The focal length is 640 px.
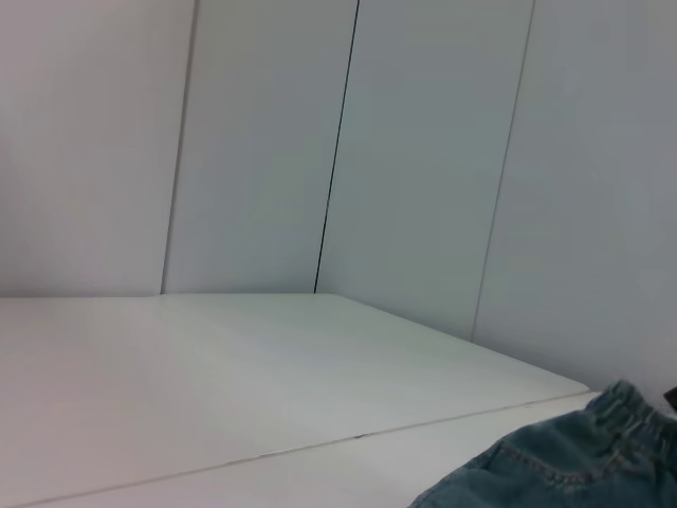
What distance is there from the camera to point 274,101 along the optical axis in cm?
119.6

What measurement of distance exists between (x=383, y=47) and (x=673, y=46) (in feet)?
1.742

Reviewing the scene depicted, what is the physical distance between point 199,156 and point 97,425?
644mm

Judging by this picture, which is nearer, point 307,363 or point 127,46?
point 307,363

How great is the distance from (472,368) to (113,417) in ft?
1.769

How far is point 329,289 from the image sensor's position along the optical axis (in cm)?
138.0

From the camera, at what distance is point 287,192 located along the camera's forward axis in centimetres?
126.7

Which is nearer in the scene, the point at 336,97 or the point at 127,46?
the point at 127,46

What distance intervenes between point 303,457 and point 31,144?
64.4cm

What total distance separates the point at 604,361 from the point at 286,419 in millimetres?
569

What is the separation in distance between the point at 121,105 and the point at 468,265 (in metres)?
0.636

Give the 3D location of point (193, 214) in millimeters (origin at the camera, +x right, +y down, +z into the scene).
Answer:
(-242, -75, 1129)

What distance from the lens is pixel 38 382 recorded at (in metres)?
0.630

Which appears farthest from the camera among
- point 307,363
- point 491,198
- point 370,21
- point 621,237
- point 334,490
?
point 370,21

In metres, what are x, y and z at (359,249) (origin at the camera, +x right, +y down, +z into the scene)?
(0.057, -0.016, 1.323)

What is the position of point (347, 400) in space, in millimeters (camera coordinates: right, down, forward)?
(18, 160, 717)

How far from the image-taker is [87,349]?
2.476 feet

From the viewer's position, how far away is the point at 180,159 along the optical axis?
1.091 meters

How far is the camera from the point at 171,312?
3.267 ft

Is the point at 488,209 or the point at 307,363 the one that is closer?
the point at 307,363

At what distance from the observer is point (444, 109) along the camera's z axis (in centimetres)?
119.3

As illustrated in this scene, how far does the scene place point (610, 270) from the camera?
97.5cm

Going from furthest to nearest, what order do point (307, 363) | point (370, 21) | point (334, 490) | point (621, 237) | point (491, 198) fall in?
point (370, 21)
point (491, 198)
point (621, 237)
point (307, 363)
point (334, 490)
